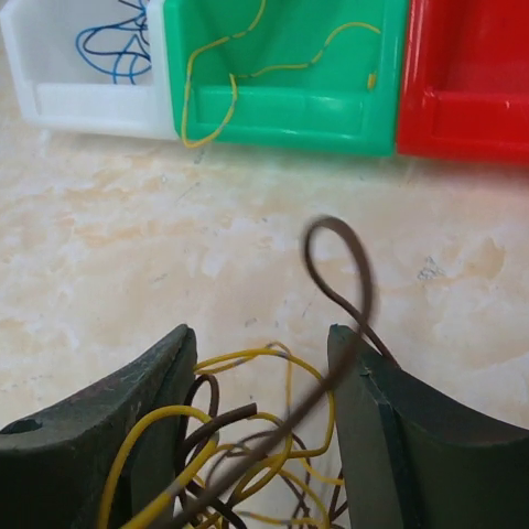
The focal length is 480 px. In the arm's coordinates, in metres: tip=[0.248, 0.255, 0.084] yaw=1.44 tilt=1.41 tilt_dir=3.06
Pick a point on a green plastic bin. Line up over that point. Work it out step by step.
Green plastic bin: pixel (320, 107)
Where the gripper would land: (313, 393)
Error right in the image ~ 0.019 m
Error up in the image ~ 0.123 m
Image right, in the arm's axes = (cos(yaw), sin(yaw)) = (cos(1.44), sin(1.44)) = (0.130, 0.991)
Image up, in the arm's axes = (-sin(yaw), cos(yaw)) = (-0.991, 0.130)
Move = error right * image right + error up * image up = 0.019 * (0.130, 0.991) + 0.123 * (-0.991, 0.130) = (-0.119, 0.035) m
Target = tip + move = (0.248, 0.255) + (-0.119, 0.035) = (0.129, 0.290) m
Length of the move = sqrt((-0.119)**2 + 0.035**2) = 0.124 m
Lined up before the move (within 0.02 m)? 0.124 >= 0.02, so no
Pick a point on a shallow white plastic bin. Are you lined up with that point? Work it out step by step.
Shallow white plastic bin: pixel (71, 96)
Where the gripper would land: (313, 393)
Error right in the image ~ -0.131 m
Error up in the image ~ 0.177 m
Image right, in the arm's axes = (cos(yaw), sin(yaw)) = (cos(1.44), sin(1.44)) = (0.130, 0.991)
Image up, in the arm's axes = (-sin(yaw), cos(yaw)) = (-0.991, 0.130)
Move = error right * image right + error up * image up = -0.131 * (0.130, 0.991) + 0.177 * (-0.991, 0.130) = (-0.192, -0.107) m
Target = tip + move = (0.248, 0.255) + (-0.192, -0.107) = (0.056, 0.148) m
Length of the move = sqrt((-0.192)**2 + (-0.107)**2) = 0.220 m
Lined up (within 0.02 m)? 0.220 >= 0.02, so no
